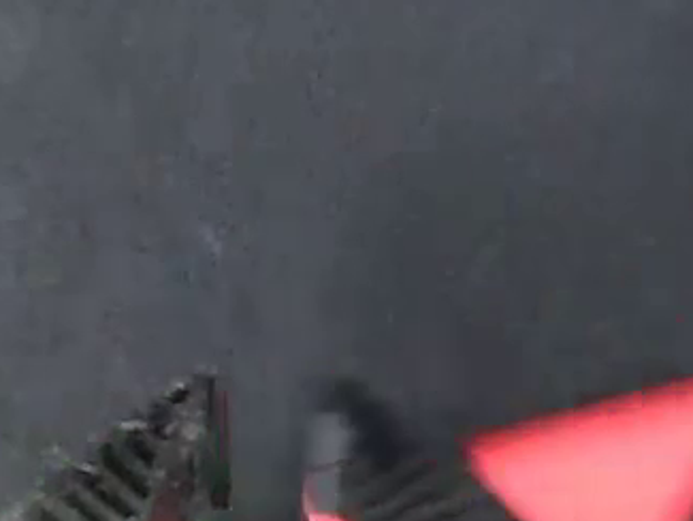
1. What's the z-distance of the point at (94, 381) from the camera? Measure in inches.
5.9 inches
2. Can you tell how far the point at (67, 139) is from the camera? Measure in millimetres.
145 millimetres
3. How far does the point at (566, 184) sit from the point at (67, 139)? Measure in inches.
3.0 inches
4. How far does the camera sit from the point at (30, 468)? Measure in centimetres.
15.1 centimetres
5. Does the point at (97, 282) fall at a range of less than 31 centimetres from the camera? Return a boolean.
true
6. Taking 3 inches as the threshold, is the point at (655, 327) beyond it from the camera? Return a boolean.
true
